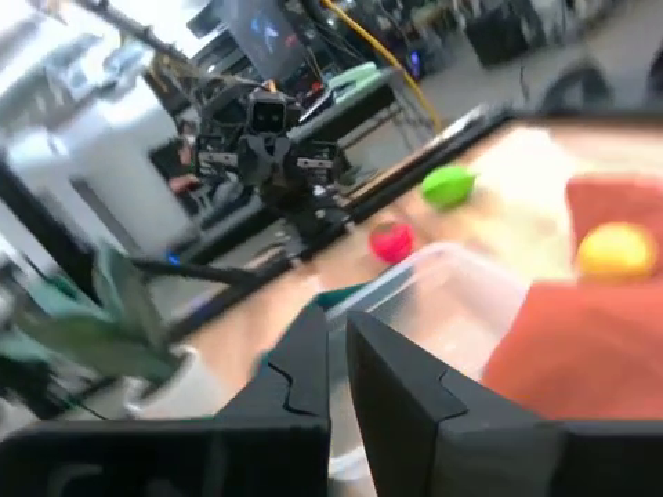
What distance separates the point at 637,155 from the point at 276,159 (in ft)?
1.229

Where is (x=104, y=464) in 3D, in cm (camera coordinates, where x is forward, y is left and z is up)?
(3.4, 1.8, -1.8)

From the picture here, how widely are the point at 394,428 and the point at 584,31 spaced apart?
448.6cm

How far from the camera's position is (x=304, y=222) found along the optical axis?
780 millimetres

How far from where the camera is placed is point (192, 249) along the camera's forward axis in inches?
42.91

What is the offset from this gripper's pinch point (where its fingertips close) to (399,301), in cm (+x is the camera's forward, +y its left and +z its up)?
(29.0, -5.9, -2.7)

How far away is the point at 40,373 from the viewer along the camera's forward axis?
0.785 metres

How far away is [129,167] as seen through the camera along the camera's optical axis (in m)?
4.061

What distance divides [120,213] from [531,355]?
4.499 m

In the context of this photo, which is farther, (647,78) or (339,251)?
(647,78)

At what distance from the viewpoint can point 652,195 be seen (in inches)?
14.27

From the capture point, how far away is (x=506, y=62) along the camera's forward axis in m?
3.990

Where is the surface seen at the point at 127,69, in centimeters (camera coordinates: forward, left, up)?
(381.5, 181.3, 159.3)

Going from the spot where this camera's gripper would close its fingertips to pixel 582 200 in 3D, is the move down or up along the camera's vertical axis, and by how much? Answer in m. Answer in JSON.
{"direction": "up", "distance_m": 0.058}

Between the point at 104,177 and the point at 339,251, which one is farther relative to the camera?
the point at 104,177

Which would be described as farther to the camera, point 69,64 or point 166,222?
point 166,222

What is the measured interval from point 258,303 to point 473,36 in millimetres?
4038

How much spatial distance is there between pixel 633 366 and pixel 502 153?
1.597 feet

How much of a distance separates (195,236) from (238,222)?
15.2 centimetres

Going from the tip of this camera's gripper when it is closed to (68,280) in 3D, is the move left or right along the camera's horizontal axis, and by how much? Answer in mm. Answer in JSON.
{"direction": "left", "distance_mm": 435}

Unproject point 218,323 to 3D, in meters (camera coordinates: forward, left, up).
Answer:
(0.756, 0.195, -0.130)

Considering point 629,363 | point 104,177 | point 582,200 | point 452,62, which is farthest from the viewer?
point 452,62

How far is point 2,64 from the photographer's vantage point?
11.472ft

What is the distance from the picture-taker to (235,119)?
616mm

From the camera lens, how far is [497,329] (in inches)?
14.48

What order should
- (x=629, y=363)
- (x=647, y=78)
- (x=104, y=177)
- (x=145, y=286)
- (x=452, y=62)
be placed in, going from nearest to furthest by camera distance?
(x=629, y=363) → (x=145, y=286) → (x=647, y=78) → (x=104, y=177) → (x=452, y=62)

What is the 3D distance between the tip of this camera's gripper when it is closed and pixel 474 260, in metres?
0.250
